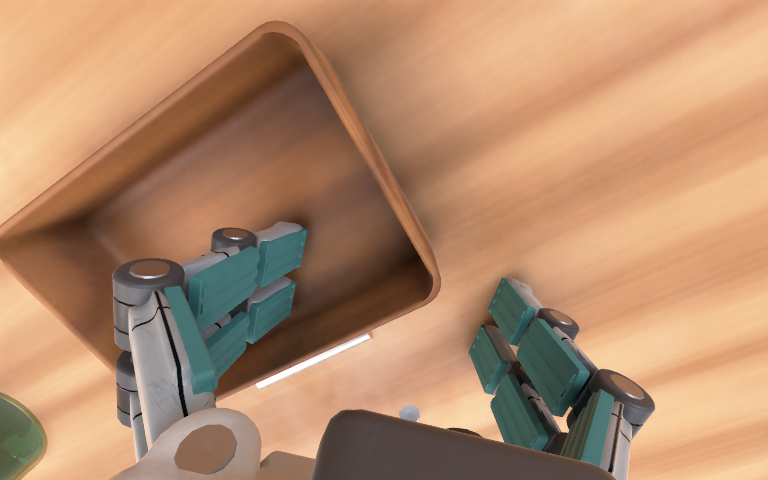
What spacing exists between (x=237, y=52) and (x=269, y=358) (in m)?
0.116

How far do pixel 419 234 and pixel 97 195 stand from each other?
0.434 feet

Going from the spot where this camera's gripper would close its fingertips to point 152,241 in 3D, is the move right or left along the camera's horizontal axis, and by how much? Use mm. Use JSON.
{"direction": "left", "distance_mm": 113}

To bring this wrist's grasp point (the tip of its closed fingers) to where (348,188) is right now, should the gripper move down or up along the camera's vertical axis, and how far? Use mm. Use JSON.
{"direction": "up", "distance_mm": 50}

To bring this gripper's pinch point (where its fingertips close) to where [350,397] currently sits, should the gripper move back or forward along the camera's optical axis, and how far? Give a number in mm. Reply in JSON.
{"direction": "forward", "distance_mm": 33}

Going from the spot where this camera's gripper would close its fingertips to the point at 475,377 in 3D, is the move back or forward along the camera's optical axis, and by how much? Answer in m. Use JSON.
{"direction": "forward", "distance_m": 0.024}

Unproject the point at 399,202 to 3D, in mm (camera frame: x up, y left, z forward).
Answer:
(12, -5, 98)

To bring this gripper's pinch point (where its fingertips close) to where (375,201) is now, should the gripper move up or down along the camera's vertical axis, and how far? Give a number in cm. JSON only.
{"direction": "up", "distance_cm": 4.5}

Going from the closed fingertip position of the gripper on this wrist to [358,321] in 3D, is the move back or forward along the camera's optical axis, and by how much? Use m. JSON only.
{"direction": "back", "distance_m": 0.027}

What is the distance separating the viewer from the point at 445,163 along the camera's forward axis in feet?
0.438

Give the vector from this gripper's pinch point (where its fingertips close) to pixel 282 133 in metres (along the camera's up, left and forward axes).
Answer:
(0.072, 0.044, -0.019)

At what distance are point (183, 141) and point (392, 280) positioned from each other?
0.104 meters

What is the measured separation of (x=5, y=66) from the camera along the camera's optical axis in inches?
5.08

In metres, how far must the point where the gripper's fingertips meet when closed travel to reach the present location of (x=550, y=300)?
0.083

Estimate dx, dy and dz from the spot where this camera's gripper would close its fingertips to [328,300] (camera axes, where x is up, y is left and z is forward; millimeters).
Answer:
(-2, 29, 5)

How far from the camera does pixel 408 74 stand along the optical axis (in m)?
0.123

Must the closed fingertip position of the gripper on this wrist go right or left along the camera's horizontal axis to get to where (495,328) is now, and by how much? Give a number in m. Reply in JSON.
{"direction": "right", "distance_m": 0.056}

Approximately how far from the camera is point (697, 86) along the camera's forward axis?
0.391 feet

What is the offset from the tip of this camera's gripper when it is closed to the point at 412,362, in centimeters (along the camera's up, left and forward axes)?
(-4.0, -1.5, 2.2)

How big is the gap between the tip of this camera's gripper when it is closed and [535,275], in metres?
0.074
